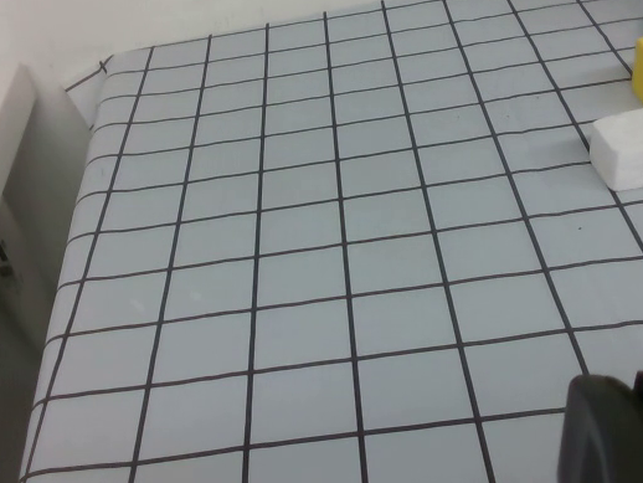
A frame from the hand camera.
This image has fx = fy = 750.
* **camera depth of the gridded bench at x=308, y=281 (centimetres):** 36.9
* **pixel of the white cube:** x=632, y=149
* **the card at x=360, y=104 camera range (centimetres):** card not found
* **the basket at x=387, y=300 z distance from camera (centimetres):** no basket in this image
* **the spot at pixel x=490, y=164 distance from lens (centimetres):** 42.4
